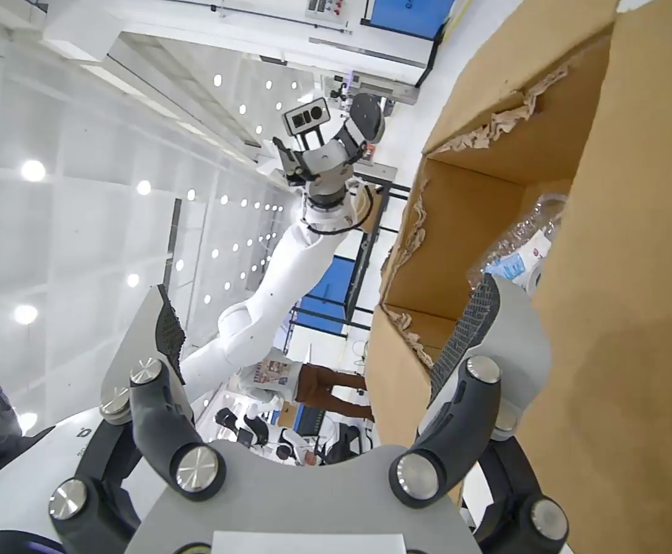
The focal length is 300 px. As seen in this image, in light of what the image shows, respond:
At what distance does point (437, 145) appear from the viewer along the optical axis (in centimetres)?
38.3

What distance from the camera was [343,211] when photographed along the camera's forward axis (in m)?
0.474

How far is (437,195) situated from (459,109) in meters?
0.122

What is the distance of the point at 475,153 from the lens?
0.356 m

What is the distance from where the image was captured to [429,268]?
0.452m

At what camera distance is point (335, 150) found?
1.254ft

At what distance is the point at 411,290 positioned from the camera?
458mm

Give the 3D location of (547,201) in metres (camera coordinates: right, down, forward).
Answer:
(0.239, -0.084, 0.341)

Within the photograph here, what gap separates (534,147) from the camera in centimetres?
30.8

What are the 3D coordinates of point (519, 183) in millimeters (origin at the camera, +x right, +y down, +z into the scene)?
(261, -132, 433)

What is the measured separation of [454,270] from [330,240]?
21.6 cm

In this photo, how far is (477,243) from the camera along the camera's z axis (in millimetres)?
448

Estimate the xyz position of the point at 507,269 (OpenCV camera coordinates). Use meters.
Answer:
(0.201, -0.007, 0.362)

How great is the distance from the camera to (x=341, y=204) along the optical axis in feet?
1.509
